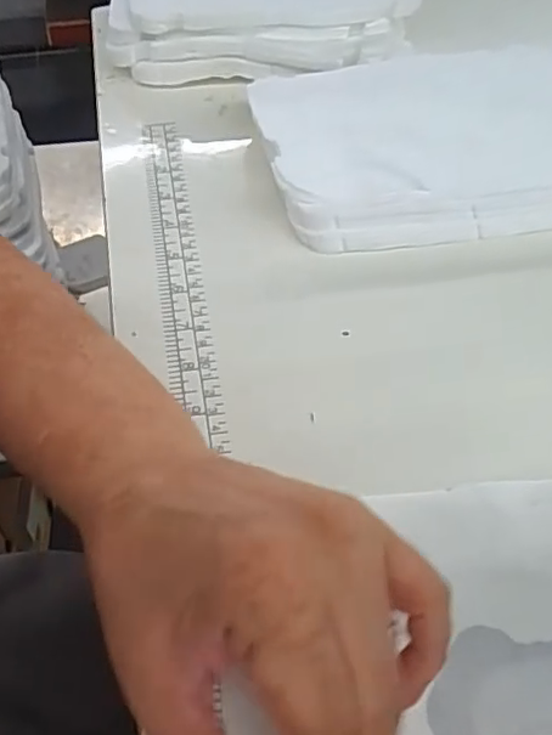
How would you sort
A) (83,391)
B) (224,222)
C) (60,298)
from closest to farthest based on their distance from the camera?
(83,391) < (60,298) < (224,222)

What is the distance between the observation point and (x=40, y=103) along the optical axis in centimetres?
148.9

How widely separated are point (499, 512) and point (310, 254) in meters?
0.162

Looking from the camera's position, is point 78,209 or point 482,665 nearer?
point 482,665

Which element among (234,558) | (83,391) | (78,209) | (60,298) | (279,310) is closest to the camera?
(234,558)

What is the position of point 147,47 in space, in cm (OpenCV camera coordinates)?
(-8.6, -21.4, 44.3)

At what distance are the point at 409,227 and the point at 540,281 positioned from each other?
0.238 ft

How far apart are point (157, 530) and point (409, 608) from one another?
0.078 metres

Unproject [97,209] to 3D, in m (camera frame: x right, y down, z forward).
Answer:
(-0.207, -0.183, 0.768)

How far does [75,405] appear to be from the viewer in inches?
9.02

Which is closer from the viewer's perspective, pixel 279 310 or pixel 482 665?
pixel 482 665

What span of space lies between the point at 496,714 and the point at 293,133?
29.3 cm

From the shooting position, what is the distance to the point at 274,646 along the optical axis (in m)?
0.167

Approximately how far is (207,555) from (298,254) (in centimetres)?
21.9

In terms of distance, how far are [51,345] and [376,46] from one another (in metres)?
0.330

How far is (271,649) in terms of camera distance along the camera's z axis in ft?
0.550

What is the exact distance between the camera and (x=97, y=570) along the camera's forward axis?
0.670 feet

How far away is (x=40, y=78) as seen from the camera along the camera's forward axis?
1.427 m

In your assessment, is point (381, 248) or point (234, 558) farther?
point (381, 248)

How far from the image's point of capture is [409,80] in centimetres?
41.6

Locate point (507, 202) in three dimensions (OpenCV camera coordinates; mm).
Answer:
(122, -88, 370)

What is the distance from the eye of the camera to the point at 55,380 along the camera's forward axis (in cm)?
23.4

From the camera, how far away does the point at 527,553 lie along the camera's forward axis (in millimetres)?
273
